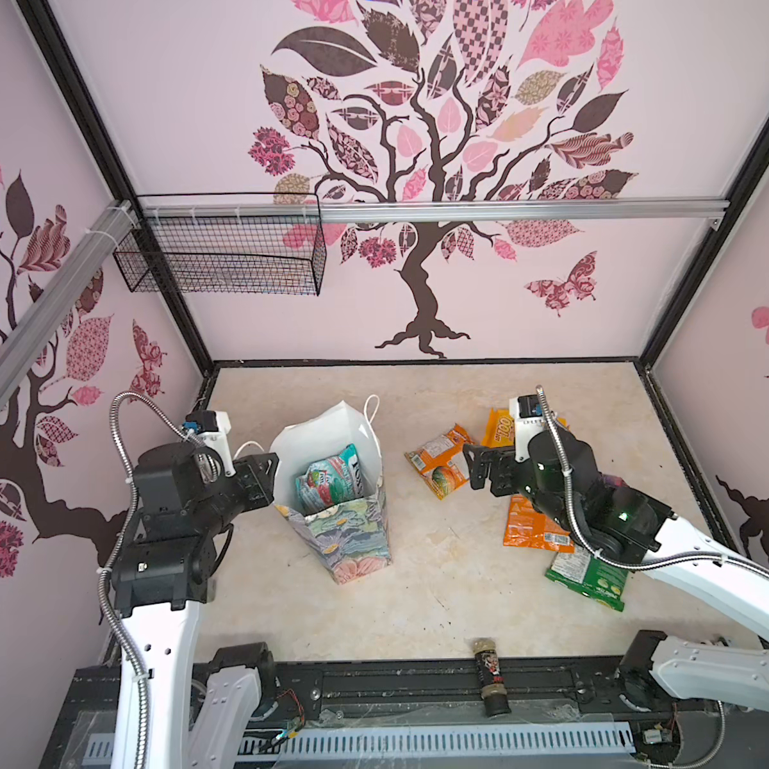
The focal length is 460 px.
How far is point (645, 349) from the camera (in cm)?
125.2
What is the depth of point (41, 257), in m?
0.710
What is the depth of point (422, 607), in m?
0.845
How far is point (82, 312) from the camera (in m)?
0.801
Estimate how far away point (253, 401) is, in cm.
115.0
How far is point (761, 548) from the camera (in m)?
0.906
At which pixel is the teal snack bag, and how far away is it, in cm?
(339, 481), 88.9 cm
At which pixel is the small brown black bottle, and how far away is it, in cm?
(485, 650), 76.7 cm
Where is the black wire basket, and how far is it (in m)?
(190, 240), 0.956 m
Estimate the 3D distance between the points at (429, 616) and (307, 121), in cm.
90.9
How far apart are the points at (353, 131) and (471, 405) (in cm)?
63.7
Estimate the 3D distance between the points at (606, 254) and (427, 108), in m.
0.525
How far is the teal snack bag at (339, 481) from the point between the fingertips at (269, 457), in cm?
20.9
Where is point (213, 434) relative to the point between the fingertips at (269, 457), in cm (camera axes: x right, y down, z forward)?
-4.3, -4.2, -10.1
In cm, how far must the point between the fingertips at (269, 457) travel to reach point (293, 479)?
13.5
